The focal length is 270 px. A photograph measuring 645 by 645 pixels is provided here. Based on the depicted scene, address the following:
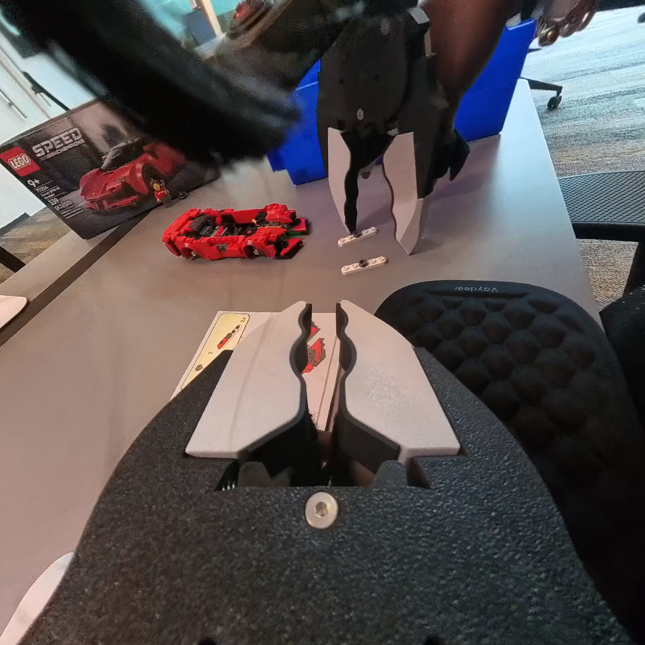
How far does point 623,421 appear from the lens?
113 mm

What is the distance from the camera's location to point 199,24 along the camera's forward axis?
286.9 centimetres

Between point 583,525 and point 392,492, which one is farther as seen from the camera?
point 583,525

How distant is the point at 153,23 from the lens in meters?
0.08

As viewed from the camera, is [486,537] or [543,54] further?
[543,54]

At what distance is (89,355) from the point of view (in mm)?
268

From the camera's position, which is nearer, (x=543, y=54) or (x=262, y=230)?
(x=262, y=230)

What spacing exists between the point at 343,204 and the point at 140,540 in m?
0.25

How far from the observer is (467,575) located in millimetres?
42

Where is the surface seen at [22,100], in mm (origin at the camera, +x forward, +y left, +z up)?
(3231, 3588, 2650)

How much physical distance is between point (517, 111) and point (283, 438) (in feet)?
1.58

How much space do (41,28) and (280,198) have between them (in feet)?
1.04

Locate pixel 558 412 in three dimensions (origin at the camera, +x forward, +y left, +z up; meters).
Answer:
(0.121, -0.105, -0.040)

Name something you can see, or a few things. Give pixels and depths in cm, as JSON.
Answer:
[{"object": "black honeycomb cushion", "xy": [506, 349], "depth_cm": 14.5}, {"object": "grey table", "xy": [104, 331], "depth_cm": 28.5}, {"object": "instruction booklet", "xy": [226, 335], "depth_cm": 23.5}, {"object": "blue bin", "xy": [488, 87], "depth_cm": 28.3}]

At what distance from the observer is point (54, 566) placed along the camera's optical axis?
140 mm

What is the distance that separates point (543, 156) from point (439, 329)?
25.5 cm

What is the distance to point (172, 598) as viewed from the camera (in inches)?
1.59

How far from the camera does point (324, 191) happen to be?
1.151ft
